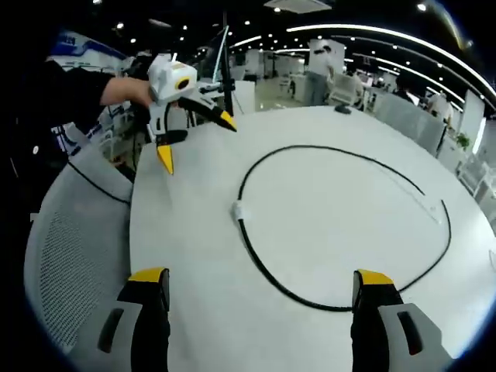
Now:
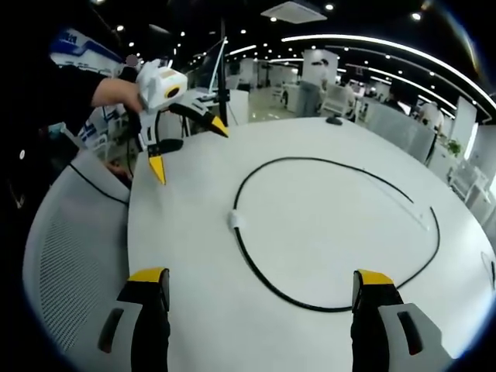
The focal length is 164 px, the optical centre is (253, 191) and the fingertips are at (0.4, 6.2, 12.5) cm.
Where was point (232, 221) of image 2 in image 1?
[236, 213]
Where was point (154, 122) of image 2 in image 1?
[164, 113]
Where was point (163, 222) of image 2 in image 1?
[168, 214]
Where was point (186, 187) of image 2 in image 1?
[192, 178]
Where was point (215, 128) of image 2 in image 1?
[223, 121]
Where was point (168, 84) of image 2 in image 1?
[179, 76]
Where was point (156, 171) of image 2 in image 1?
[164, 161]
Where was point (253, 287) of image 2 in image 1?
[256, 282]
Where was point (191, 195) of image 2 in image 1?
[196, 186]
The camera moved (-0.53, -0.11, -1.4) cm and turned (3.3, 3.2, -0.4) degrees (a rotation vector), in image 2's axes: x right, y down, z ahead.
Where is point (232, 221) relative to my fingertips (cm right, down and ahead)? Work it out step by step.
In image 1: (236, 213)
Lens distortion: small
Without the rotation = (236, 213) rotated by (-3.3, -3.2, 0.4) degrees = (226, 223)
Disparity in x = 226 - 232 = -6 px, too small to triangulate
Estimated depth ≈ 26.7 cm
Right of the camera = (x - centre x) * depth / focal length = (232 - 253) * 26.7 / 164 = -3.4 cm
Down from the camera = (y - centre y) * depth / focal length = (221 - 191) * 26.7 / 164 = 4.9 cm
From the fingertips = (right, down, depth) - fingertips = (-3.4, 4.9, 26.7) - (0.4, 6.2, 12.5) = (-3.8, -1.3, 14.2) cm
Between the fingers? no
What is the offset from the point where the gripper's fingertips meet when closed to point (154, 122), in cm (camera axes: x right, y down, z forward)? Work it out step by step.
In image 1: (164, 113)
Lens distortion: too large to triangulate
Estimated depth ≈ 22.3 cm
Right of the camera ≈ -16.8 cm
Down from the camera ≈ -11.8 cm
From the fingertips = (right, down, depth) - fingertips = (-16.8, -11.8, 22.3) - (0.4, 6.2, 12.5) = (-17.2, -18.0, 9.8) cm
Between the fingers? no
